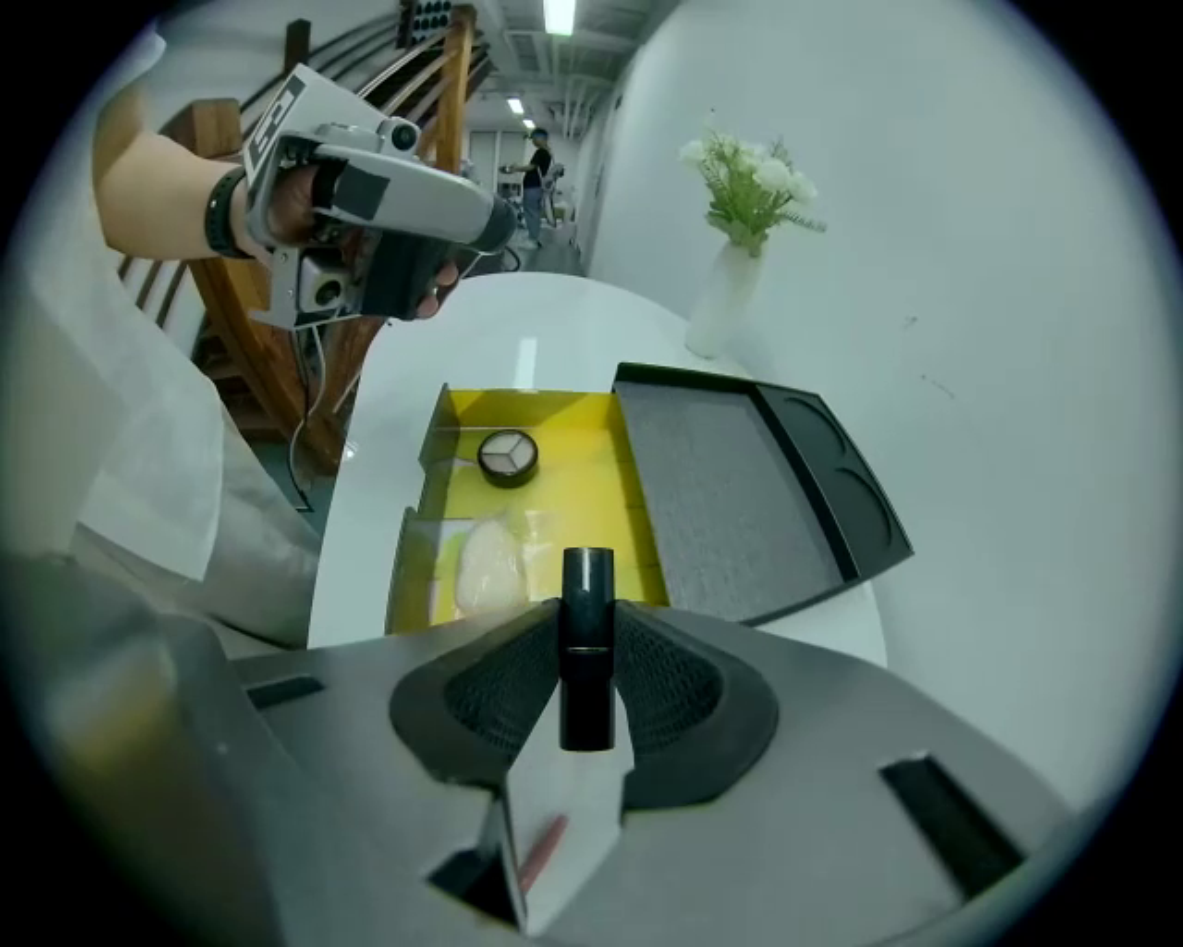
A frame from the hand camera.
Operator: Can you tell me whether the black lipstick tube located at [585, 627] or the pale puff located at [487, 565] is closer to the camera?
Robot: the black lipstick tube
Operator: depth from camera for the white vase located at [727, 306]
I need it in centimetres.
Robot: about 34.0 centimetres
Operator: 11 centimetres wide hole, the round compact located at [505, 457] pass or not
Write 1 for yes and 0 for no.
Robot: 1
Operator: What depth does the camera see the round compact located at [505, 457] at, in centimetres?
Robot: about 21.6 centimetres
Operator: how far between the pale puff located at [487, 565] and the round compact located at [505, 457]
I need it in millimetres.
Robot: about 96 millimetres
